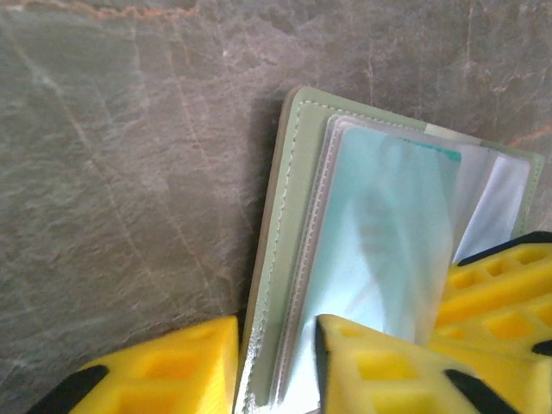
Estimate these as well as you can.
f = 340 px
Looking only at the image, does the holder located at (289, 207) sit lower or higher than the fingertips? higher
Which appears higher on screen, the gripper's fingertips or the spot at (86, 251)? the spot at (86, 251)
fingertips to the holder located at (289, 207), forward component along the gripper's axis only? 8 millimetres
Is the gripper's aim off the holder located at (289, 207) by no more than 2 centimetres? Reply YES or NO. NO
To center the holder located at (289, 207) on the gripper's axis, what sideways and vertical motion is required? 3 millimetres to the right; 35 millimetres up
